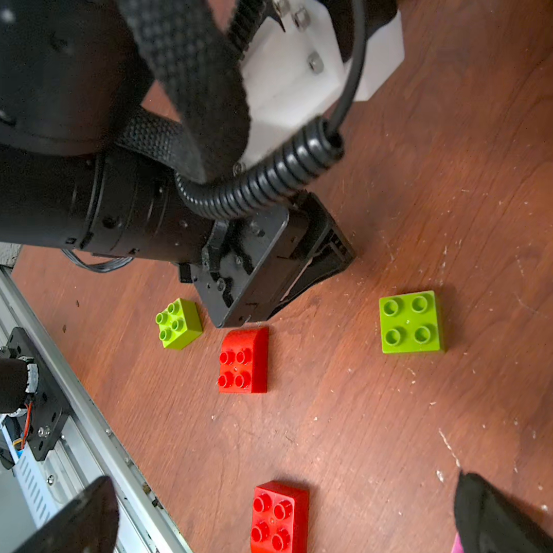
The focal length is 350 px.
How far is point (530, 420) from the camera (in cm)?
17.5
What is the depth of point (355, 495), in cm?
21.2
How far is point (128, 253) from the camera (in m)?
0.149
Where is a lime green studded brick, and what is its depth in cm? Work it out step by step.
Position in the image: (407, 313)
Endpoints: (380, 327), (438, 320)
Size in the image = √((438 - 380)² + (327 - 320)²) = 58 px
Real size ≈ 3.2 cm
Distance = focal length · real size / size in the image = 350 · 3.2 / 58 = 19.3 cm
